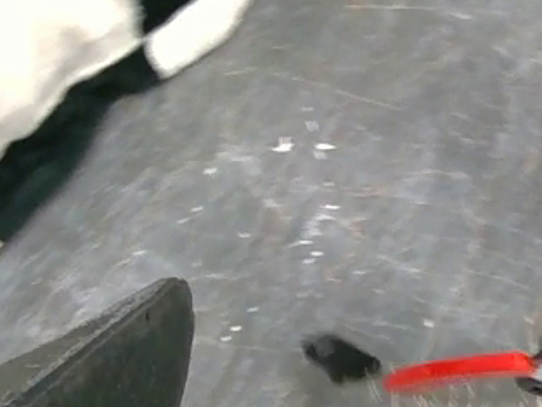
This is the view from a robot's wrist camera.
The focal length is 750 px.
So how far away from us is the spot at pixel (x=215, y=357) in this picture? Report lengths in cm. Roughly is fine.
41 cm

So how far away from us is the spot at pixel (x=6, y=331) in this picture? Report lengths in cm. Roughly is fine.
42 cm

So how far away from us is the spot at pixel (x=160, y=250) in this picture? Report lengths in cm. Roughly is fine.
44 cm

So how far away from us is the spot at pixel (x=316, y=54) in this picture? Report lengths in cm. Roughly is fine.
50 cm

